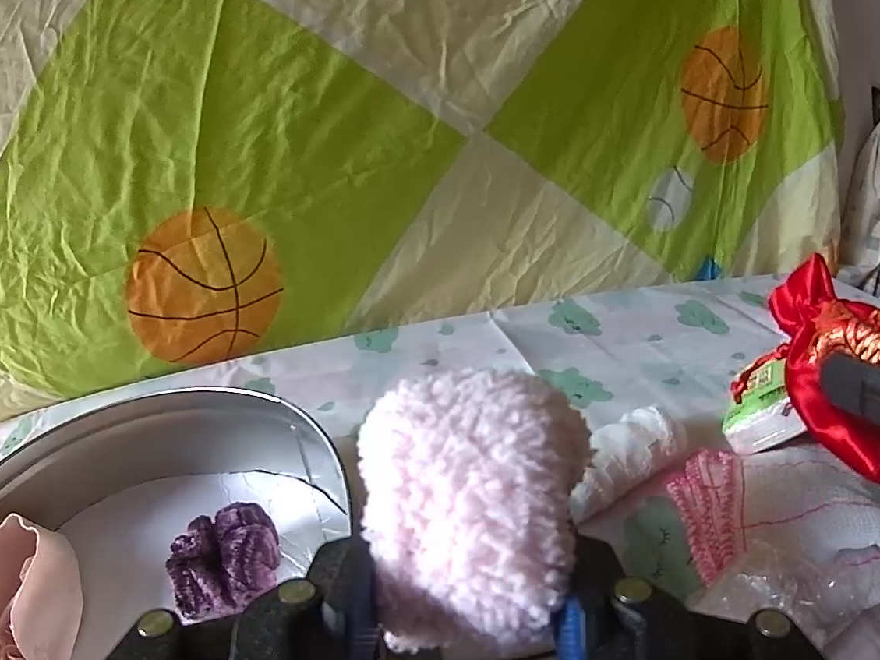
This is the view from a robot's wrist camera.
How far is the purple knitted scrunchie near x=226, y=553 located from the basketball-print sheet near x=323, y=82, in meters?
0.323 meters
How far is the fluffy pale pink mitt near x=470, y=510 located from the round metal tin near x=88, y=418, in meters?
0.265 meters
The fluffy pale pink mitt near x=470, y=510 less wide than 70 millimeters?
yes
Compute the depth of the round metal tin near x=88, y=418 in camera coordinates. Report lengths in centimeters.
22.2 centimeters
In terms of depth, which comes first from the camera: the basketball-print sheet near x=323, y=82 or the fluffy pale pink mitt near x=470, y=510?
the fluffy pale pink mitt
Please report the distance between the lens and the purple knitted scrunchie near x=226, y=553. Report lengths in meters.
0.170 meters
